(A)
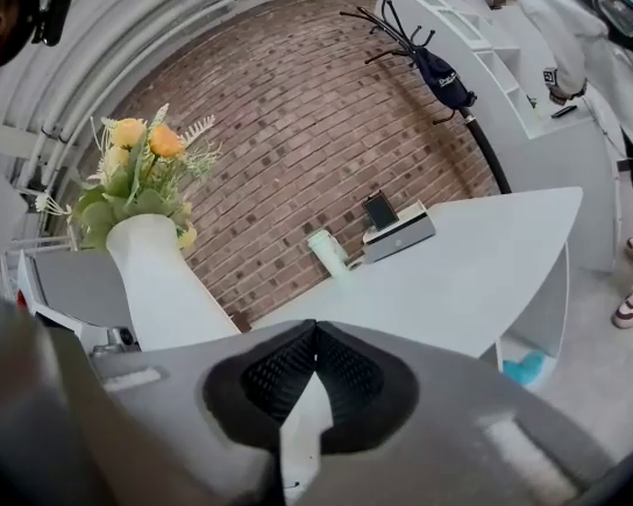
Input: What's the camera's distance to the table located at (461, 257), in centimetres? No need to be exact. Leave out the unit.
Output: 33
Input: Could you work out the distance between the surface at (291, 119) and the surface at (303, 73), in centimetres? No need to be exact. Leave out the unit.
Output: 30
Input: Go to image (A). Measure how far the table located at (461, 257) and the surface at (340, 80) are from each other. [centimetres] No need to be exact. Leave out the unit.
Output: 96
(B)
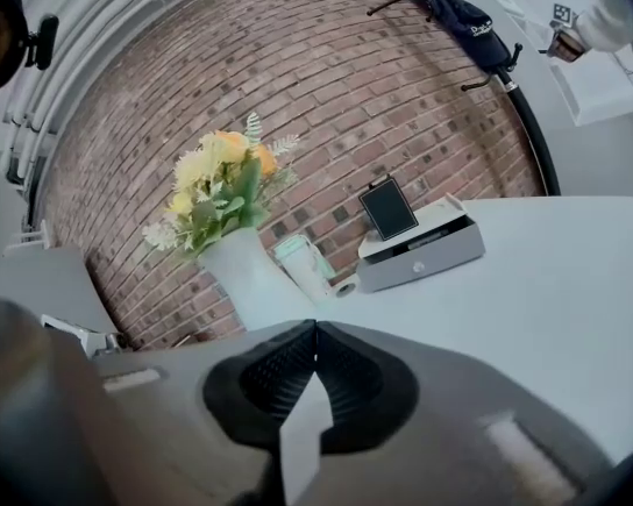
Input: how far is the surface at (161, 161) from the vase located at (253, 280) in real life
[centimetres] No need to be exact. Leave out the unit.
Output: 68
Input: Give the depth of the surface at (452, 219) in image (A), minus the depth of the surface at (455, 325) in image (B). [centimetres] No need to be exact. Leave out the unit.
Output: 30
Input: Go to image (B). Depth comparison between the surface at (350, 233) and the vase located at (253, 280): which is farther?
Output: surface at (350, 233)
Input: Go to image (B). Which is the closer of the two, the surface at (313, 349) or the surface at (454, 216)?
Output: surface at (313, 349)
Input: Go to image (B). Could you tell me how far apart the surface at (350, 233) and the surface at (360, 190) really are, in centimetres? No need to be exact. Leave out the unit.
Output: 13
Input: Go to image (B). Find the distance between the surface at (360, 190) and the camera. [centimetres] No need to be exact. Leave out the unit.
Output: 50
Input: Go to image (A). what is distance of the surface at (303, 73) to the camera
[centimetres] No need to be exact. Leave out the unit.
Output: 64
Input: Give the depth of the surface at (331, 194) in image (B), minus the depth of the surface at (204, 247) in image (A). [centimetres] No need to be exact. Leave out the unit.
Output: -26
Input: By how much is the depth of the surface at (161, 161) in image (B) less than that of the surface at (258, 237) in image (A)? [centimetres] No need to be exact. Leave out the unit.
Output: 30
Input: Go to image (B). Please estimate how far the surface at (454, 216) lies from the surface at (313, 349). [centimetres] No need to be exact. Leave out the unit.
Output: 34
